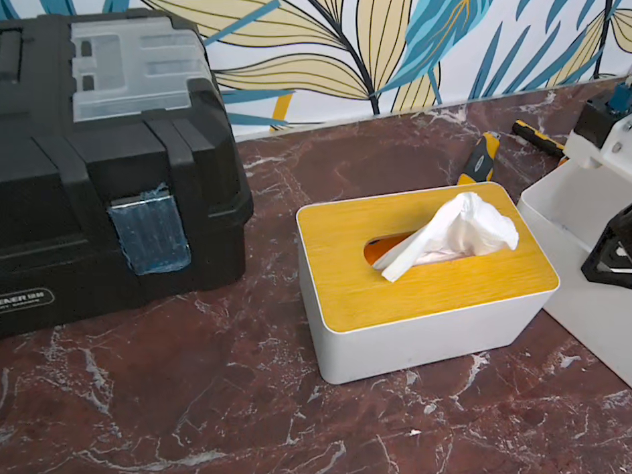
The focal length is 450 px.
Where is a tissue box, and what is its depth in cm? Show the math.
Pixel: (456, 307)
Opposite edges: (408, 192), (446, 358)
Size in pixels = √((446 - 408)² + (358 - 192)²) = 170 px
Real size ≈ 14.8 cm
Depth = focal length × real size / size in pixels = 450 × 14.8 / 170 = 39.2 cm
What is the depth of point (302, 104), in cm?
63.1
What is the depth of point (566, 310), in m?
0.462
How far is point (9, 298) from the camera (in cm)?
36.5
